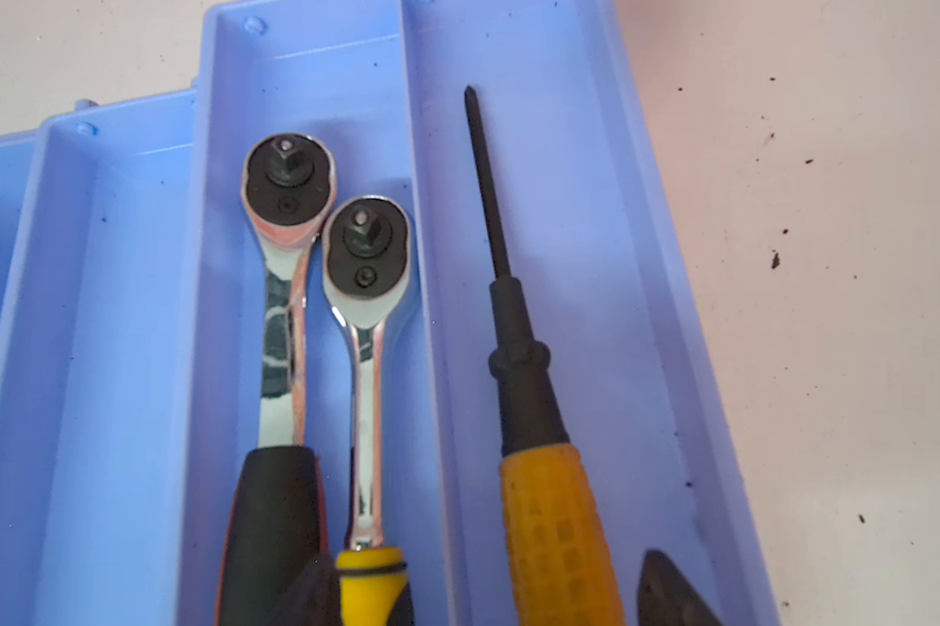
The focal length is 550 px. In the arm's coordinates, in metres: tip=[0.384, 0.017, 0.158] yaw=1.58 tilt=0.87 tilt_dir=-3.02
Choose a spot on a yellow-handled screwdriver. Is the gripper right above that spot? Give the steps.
Yellow-handled screwdriver: pixel (564, 587)
Going straight down, the gripper lands at: (492, 566)
Gap right in the image ≈ 0.016 m
Gap up in the image ≈ -0.001 m
Image right, in the arm's axes = (cos(yaw), sin(yaw)) = (cos(1.58), sin(1.58)) = (-0.009, 1.000)
Image up, in the arm's axes = (-sin(yaw), cos(yaw)) = (-1.000, -0.009)
Move = gap right · image right + gap up · image up = 0.016 · (-0.009, 1.000) + (-0.001) · (-1.000, -0.009) = (0.001, 0.016) m
New position = tip + move = (0.384, 0.017) + (0.001, 0.016) = (0.385, 0.033) m
Distance to move = √(0.001² + 0.016²) = 0.016 m
Lined up (within 0.02 m)? 0.016 < 0.02, so yes
